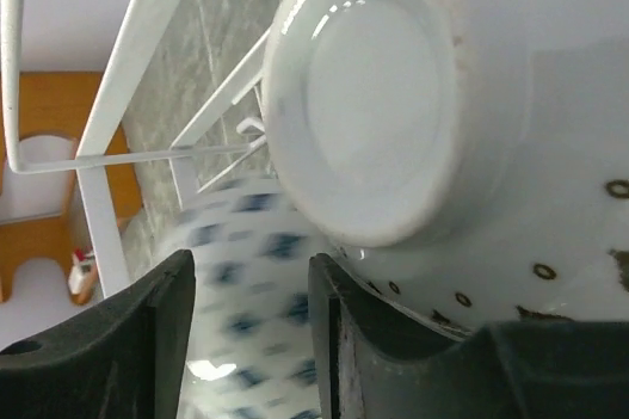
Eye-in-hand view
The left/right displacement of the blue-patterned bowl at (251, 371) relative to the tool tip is 0.2 cm left.
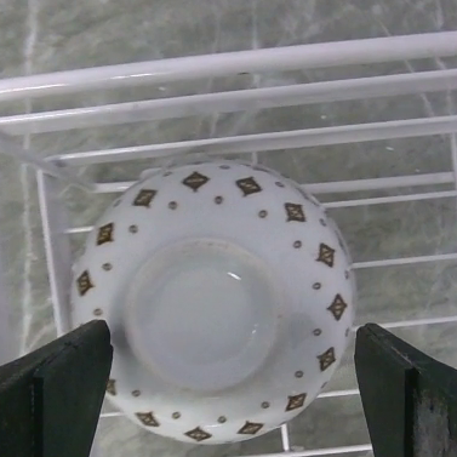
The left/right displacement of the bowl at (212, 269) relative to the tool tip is 0.9 cm left.
